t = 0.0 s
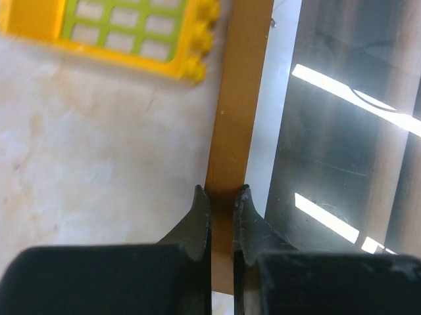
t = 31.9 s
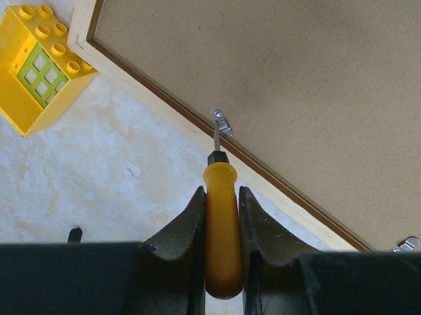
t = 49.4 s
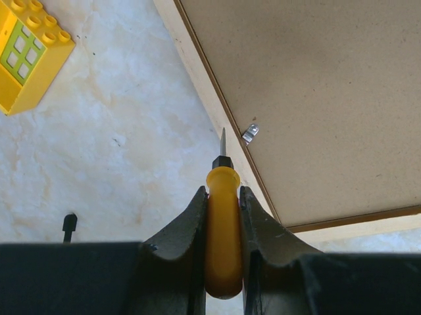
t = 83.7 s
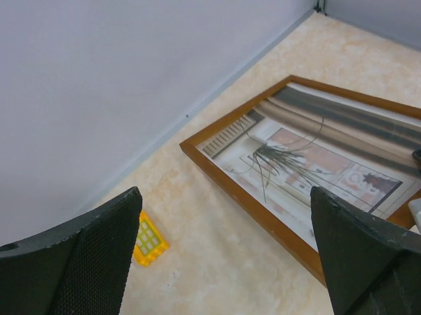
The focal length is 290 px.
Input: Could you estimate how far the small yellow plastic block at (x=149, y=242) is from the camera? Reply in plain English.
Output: The z-distance from the camera to the small yellow plastic block at (x=149, y=242) is 587 mm.
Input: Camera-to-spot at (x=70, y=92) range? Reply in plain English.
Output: The camera depth at the spot at (x=70, y=92) is 498 mm.
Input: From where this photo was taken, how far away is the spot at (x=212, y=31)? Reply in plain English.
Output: Measured from the camera, the spot at (x=212, y=31) is 634 mm away.
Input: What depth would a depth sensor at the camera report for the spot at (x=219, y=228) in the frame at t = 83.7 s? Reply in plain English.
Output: The spot at (x=219, y=228) in the frame at t = 83.7 s appears at a camera distance of 573 mm.
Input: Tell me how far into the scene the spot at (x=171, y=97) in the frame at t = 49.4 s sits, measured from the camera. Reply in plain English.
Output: Relative to the camera, the spot at (x=171, y=97) in the frame at t = 49.4 s sits at a depth of 253 mm.
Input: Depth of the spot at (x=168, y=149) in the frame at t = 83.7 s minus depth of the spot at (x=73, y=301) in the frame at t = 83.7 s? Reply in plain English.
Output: The spot at (x=168, y=149) in the frame at t = 83.7 s is farther from the camera than the spot at (x=73, y=301) in the frame at t = 83.7 s by 613 mm.
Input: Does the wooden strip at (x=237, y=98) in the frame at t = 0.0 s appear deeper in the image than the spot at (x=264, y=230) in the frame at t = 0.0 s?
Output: Yes
